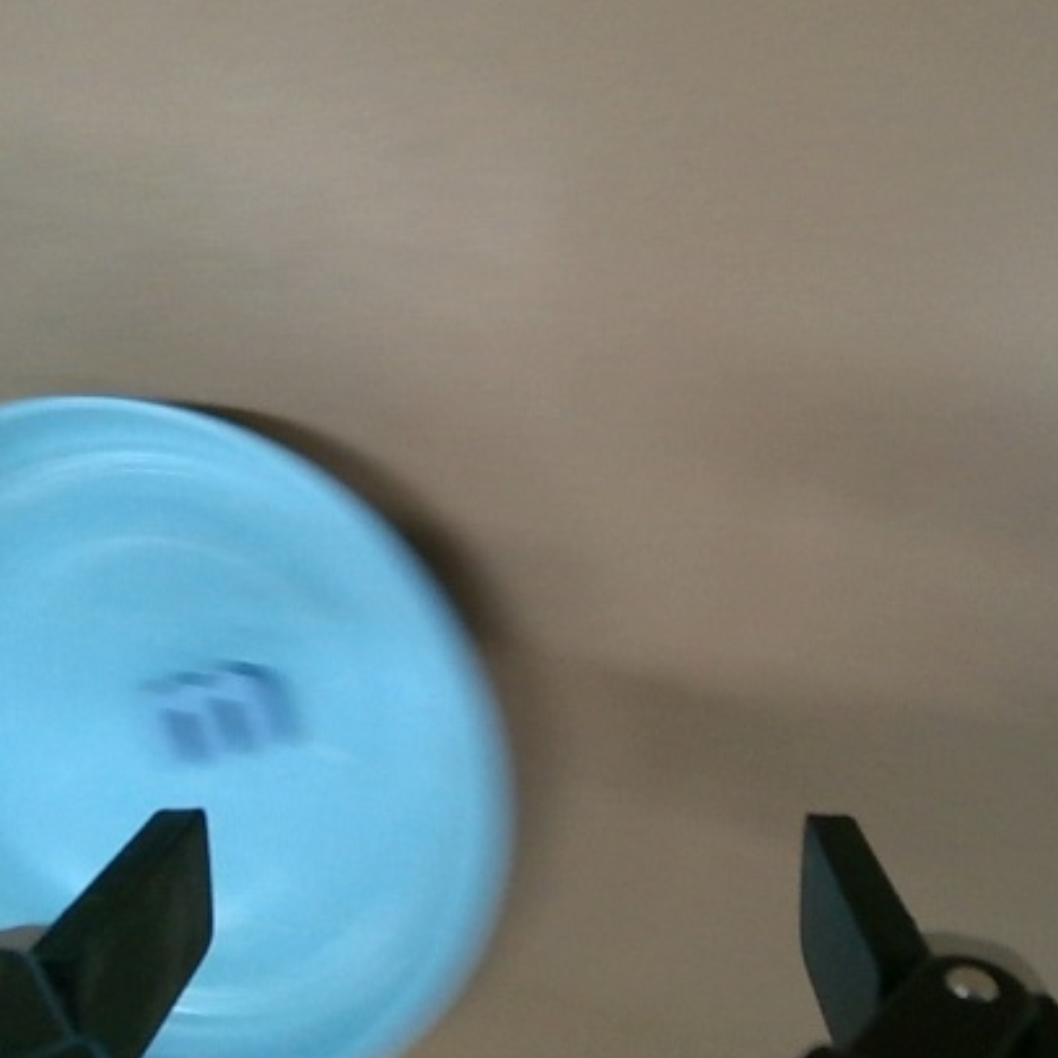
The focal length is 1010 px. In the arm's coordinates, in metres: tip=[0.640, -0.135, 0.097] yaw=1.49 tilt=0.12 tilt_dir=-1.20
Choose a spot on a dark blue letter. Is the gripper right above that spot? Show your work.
Dark blue letter: at (226, 709)
Where the gripper would land: (572, 670)
Offset right in the image ≈ -0.094 m
Offset up in the image ≈ -0.010 m
Image right, in the arm's axes = (cos(yaw), sin(yaw)) = (cos(1.49), sin(1.49)) = (0.081, 0.997)
Image up, in the arm's axes = (-sin(yaw), cos(yaw)) = (-0.997, 0.081)
Move = offset right × image right + offset up × image up = -0.094 × (0.081, 0.997) + (-0.010) × (-0.997, 0.081) = (0.002, -0.095) m
Goal = tip + move = (0.640, -0.135) + (0.002, -0.095) = (0.642, -0.230) m
Distance to move = √(0.002² + (-0.095)²) = 0.095 m
Lined up (within 0.02 m)? 0.095 ≥ 0.02, so no
